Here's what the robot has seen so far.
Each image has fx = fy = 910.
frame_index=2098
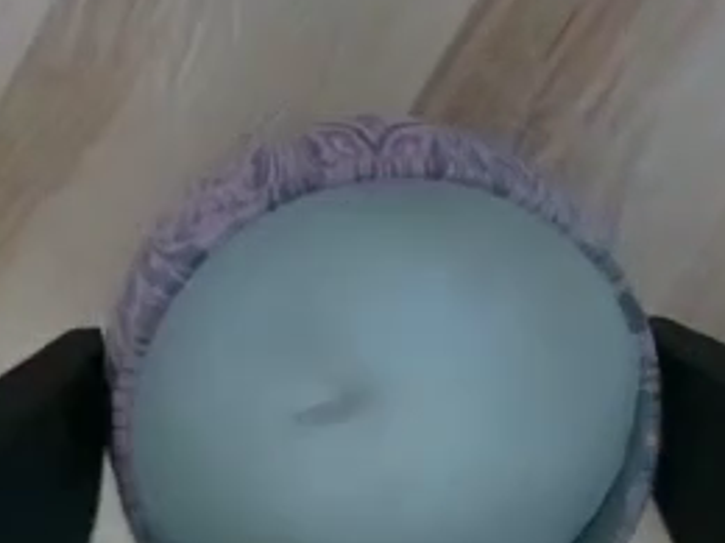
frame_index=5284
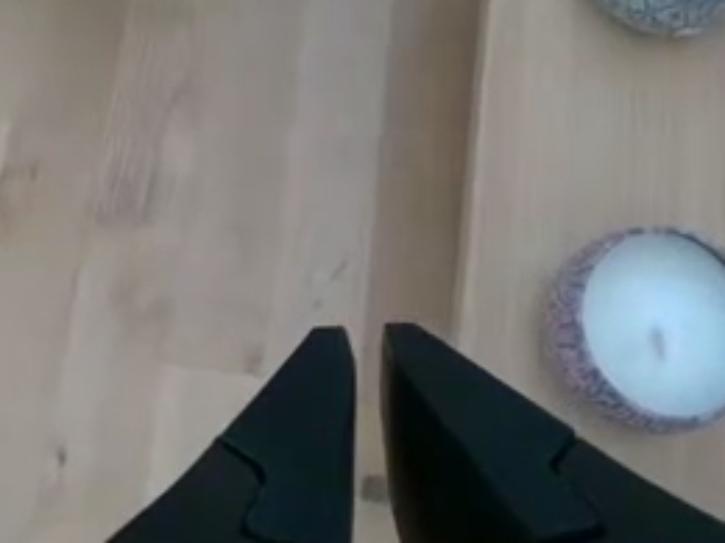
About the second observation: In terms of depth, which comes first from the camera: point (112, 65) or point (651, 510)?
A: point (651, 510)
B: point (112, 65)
A
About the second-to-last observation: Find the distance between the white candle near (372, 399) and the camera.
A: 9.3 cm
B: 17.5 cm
A
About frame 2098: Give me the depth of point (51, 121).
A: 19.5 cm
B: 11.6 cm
B
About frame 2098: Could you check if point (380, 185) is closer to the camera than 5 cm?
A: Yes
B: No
B
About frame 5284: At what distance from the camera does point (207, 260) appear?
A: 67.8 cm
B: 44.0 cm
B
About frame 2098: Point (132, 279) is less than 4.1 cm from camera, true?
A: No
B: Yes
A
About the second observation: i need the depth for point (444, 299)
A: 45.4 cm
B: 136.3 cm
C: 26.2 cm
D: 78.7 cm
A
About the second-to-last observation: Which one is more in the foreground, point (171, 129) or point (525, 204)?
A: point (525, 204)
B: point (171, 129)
A
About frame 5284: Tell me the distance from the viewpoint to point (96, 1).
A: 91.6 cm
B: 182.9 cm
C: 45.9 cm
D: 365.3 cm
C
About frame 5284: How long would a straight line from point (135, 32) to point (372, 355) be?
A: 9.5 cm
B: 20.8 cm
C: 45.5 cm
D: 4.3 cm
B
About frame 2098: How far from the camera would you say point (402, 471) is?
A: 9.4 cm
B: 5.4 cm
A
